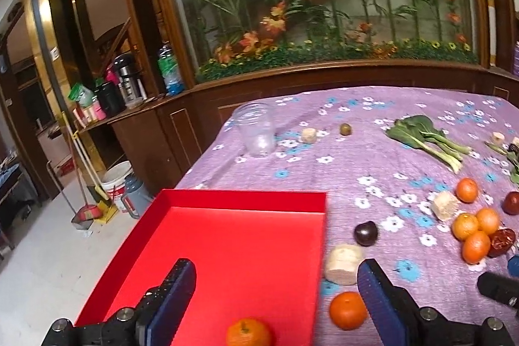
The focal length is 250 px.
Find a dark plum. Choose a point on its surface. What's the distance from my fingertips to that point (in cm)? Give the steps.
Where the fingertips would meet: at (276, 259), depth ~ 13.1 cm
Dark plum: at (365, 233), depth ~ 25.3 cm
Forward = object depth - fingertip depth = 25.3 - 13.1 = 12.2 cm
Right of the fingertips ~ 9.3 cm
Down from the fingertips ~ 0.8 cm
Distance = sqrt(forward**2 + right**2 + down**2) = sqrt(12.2**2 + 9.3**2 + 0.8**2) = 15.4 cm
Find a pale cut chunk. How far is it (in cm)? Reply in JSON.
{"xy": [343, 264], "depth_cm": 21.6}
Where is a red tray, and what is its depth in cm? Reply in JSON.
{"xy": [237, 241], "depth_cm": 29.2}
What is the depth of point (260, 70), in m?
1.278
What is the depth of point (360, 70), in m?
1.165
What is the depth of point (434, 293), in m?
0.194
